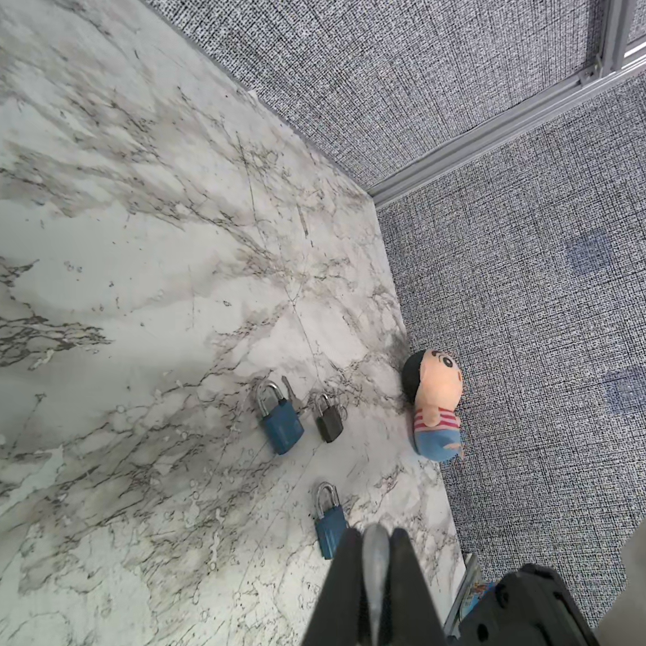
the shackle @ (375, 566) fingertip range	1.7 cm
